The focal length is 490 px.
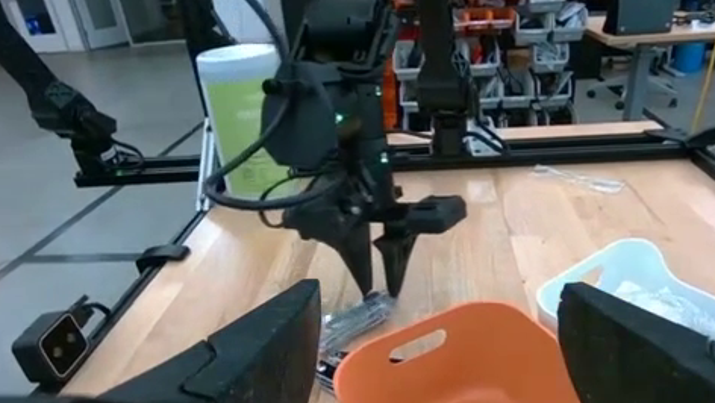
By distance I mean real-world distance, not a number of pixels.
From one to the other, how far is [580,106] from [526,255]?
3155 millimetres

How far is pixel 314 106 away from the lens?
352 millimetres

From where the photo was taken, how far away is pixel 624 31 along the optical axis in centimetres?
192.3

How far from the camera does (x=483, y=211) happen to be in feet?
2.078

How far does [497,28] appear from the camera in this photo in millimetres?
2116

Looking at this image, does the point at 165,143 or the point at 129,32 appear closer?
the point at 165,143

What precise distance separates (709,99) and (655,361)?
13.165ft

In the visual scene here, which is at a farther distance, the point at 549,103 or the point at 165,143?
the point at 165,143

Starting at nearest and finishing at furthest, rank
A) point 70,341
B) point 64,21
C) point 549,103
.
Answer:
1. point 70,341
2. point 549,103
3. point 64,21

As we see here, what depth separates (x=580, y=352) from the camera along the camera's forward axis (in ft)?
0.297

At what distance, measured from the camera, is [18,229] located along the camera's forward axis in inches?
101.76

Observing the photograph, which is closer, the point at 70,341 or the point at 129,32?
the point at 70,341

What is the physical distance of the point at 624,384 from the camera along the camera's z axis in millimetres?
76

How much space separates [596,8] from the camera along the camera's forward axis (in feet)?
7.626

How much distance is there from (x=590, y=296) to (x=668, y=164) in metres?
0.745

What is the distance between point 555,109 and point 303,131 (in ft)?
6.903

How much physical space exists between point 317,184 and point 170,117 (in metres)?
3.631

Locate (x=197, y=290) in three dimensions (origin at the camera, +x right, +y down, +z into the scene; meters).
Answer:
(-0.173, 0.097, 0.541)

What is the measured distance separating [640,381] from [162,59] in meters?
5.925

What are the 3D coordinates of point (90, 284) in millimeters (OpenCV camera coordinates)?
(-1090, 339, 2054)

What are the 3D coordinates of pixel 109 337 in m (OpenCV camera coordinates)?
(-0.239, 0.132, 0.485)

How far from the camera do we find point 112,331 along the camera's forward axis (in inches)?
19.36

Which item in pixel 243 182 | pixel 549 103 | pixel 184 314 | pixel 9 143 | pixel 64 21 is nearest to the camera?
pixel 184 314
